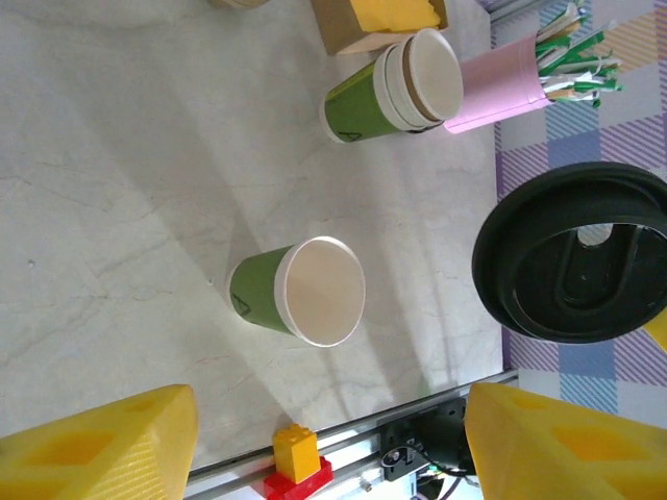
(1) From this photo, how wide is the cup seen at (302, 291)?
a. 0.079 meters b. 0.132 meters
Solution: a
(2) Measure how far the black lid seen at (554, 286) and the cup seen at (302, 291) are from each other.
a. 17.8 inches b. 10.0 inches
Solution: b
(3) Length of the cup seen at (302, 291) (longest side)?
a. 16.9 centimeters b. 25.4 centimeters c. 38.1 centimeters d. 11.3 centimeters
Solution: d
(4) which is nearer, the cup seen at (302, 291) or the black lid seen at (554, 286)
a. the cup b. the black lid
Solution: b
